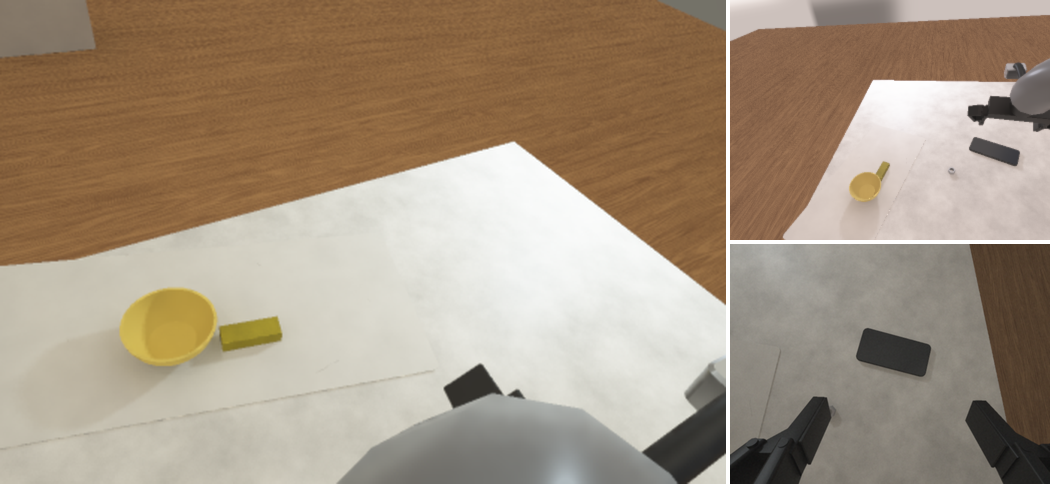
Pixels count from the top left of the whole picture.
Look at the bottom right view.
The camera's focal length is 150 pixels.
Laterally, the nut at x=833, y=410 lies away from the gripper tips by 4 inches to the left.
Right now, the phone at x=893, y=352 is 8 inches from the gripper tips.
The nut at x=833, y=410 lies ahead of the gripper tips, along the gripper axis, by 5 inches.
